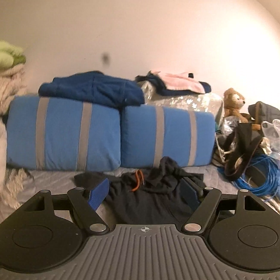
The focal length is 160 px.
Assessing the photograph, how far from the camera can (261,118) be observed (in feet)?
3.123

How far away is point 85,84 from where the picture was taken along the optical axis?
0.715 meters

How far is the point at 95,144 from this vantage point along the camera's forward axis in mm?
665

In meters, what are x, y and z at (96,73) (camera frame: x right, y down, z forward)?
(-0.248, -0.378, 0.833)

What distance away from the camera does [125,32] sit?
2.623 feet

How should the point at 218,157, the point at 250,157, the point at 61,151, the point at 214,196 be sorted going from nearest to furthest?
the point at 214,196 < the point at 61,151 < the point at 250,157 < the point at 218,157

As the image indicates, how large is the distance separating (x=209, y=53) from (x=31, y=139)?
121.2cm

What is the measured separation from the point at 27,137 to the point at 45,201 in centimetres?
61.3

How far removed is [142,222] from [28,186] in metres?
0.450

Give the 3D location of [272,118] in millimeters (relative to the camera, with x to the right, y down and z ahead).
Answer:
(1078, -181, 961)

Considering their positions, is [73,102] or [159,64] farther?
[159,64]

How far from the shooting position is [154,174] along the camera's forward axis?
0.679m

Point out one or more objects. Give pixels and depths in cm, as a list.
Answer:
- orange drawstring (137, 183): 60.4 cm

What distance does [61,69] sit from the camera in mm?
781

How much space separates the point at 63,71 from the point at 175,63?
2.294 ft

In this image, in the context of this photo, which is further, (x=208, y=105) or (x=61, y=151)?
(x=208, y=105)

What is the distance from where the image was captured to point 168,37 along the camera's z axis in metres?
0.873

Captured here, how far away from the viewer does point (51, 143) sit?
584mm
